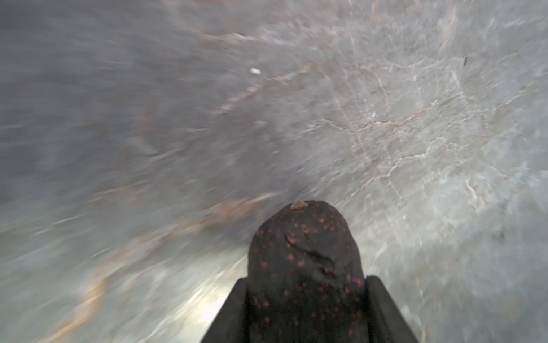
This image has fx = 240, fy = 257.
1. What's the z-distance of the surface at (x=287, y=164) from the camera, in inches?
5.3 in.
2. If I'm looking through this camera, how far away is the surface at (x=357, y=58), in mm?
132 mm.
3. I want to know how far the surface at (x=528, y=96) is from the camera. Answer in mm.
144 mm.
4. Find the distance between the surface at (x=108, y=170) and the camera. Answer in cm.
12.9 cm.
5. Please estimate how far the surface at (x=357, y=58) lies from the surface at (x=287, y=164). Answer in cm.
7.0 cm.
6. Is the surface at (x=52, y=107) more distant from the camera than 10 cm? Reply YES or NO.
YES.
